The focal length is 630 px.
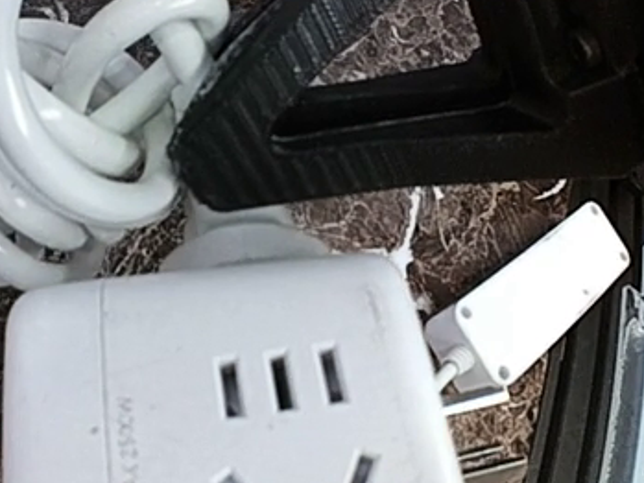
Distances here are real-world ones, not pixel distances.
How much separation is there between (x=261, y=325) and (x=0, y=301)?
0.679 ft

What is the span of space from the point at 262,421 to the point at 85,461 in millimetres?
22

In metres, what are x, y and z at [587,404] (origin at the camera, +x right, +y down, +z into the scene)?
(0.164, 0.100, 0.358)

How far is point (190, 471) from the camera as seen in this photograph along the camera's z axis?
6.9 cm

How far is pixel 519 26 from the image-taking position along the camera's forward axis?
99 millimetres

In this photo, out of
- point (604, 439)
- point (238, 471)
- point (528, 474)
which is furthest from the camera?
point (604, 439)

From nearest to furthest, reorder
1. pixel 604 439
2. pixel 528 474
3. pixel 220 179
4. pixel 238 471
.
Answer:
pixel 238 471, pixel 220 179, pixel 528 474, pixel 604 439

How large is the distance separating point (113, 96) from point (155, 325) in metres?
0.04

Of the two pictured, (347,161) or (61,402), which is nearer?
(61,402)

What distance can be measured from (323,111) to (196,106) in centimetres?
2.8

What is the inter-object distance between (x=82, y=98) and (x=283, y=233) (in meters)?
0.04

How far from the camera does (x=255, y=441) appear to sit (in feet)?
0.24

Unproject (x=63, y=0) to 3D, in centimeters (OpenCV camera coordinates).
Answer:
(-14.5, -13.6, 31.9)

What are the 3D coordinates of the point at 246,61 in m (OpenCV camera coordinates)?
(-0.011, -0.027, 0.093)

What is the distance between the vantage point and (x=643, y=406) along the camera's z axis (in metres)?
0.38

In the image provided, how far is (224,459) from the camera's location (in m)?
0.07

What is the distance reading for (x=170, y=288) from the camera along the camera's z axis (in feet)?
0.27

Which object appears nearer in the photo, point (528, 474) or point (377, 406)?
point (377, 406)

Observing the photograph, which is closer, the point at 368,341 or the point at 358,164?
the point at 368,341

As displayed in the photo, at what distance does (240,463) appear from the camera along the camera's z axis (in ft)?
0.23

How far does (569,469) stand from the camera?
0.33 m

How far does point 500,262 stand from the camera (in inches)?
14.76
